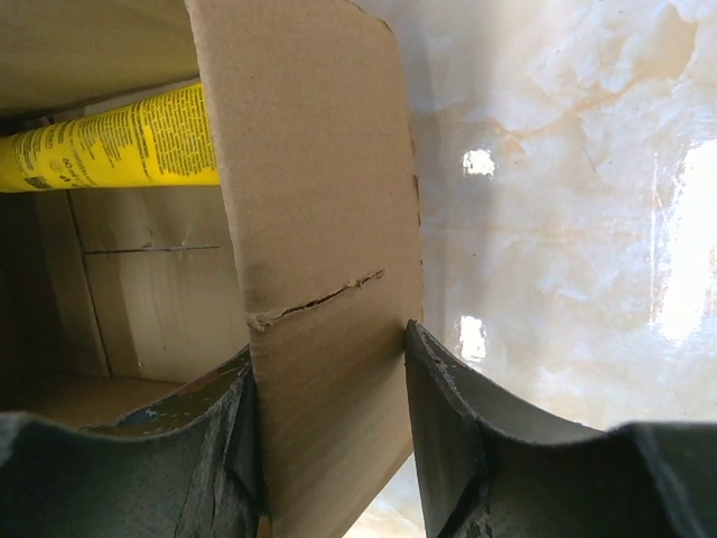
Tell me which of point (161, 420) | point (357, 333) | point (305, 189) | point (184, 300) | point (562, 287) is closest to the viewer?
point (161, 420)

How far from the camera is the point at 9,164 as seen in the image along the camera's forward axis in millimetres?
214

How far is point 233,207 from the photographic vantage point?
0.307 ft

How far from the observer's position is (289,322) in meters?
0.108

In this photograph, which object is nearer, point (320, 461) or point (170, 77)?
point (320, 461)

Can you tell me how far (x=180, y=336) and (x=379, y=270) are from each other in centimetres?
15.0

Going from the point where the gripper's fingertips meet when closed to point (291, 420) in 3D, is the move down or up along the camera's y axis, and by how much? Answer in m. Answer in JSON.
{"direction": "down", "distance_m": 0.017}

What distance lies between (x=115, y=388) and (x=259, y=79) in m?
0.225

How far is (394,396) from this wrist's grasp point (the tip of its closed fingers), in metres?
0.029

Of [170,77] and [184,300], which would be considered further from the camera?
[184,300]

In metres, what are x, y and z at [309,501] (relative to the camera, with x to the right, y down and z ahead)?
(-0.013, 0.063, 0.121)

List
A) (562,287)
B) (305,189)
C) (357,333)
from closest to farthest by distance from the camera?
(305,189) → (357,333) → (562,287)

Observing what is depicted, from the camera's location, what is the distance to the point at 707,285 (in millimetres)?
148

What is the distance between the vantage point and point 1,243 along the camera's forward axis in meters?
0.263

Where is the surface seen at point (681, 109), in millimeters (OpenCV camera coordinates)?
(104, -52, 139)

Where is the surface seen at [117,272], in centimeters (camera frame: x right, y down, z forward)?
(-13.6, 0.0, 24.5)

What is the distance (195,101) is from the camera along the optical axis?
164 mm

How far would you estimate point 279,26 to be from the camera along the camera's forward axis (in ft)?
0.332

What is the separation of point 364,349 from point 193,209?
13.1cm

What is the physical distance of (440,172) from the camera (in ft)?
0.567

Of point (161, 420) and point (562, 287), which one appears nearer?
point (161, 420)

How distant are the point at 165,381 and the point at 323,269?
0.599 ft

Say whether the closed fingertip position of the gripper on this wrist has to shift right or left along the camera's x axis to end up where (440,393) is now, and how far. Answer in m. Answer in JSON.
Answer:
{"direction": "right", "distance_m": 0.020}

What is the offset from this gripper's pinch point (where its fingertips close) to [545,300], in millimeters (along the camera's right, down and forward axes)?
(76, -9, 21)

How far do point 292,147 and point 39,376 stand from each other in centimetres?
26.7

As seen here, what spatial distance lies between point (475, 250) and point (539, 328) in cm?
4.0

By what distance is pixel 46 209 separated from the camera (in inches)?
9.83
